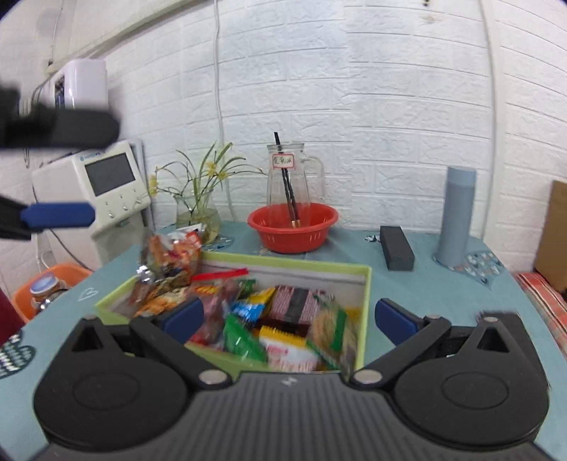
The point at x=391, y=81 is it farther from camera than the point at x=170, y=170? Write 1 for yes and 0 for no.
0

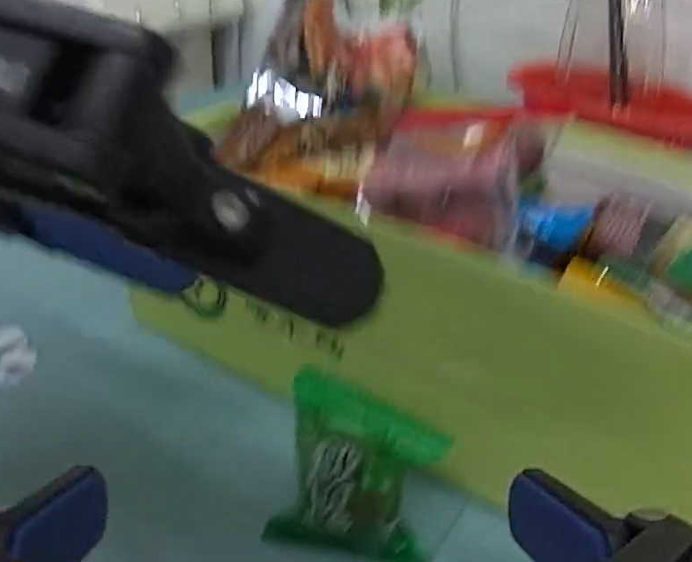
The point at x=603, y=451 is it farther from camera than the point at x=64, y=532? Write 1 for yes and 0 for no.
1

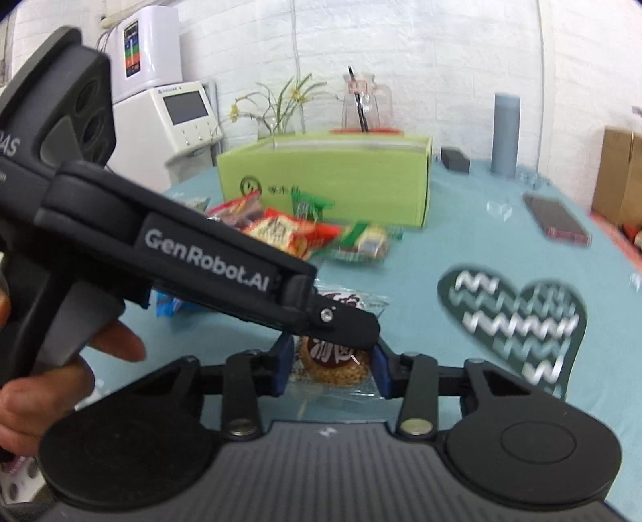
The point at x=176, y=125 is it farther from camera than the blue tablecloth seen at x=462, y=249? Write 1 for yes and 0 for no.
1

